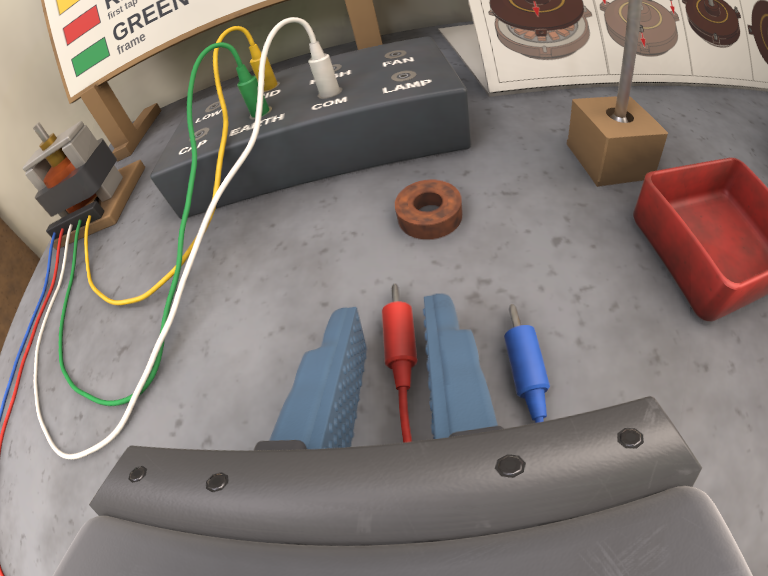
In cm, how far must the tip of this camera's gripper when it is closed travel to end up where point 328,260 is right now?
6.6

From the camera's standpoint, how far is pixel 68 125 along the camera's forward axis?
1.427ft

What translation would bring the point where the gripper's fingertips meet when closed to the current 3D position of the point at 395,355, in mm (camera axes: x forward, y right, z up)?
(-3, 0, -12)

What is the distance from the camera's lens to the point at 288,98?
0.235 m

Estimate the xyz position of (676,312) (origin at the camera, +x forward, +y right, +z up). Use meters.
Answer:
(0.144, 0.134, -0.011)

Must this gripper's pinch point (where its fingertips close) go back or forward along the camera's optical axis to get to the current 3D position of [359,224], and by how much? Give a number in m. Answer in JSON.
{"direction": "forward", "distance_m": 0.061}

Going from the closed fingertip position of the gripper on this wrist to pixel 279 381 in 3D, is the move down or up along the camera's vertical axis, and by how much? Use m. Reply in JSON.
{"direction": "down", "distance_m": 0.028}

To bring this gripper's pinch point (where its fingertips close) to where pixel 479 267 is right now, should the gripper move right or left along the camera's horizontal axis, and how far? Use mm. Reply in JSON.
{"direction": "right", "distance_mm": 41}

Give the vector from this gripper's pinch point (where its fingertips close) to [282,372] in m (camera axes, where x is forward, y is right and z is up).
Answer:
(0.017, -0.050, -0.024)

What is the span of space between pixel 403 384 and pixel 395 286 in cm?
4.7

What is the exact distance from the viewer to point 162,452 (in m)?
0.068

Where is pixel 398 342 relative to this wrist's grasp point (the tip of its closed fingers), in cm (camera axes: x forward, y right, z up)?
(0.0, 0.2, -0.8)

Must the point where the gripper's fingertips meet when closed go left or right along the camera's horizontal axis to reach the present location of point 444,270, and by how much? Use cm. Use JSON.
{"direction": "right", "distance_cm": 2.5}

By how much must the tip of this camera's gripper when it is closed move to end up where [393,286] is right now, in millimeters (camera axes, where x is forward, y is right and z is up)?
(22, 0, 14)

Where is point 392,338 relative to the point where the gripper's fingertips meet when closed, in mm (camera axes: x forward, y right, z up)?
(2, -1, -6)

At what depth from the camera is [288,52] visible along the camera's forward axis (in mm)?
430

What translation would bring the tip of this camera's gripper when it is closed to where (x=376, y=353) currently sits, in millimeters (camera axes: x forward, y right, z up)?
(14, -7, -14)

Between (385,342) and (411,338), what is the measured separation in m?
0.011

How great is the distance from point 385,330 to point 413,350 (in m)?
0.015

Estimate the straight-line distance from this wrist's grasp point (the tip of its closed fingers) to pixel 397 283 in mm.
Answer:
37
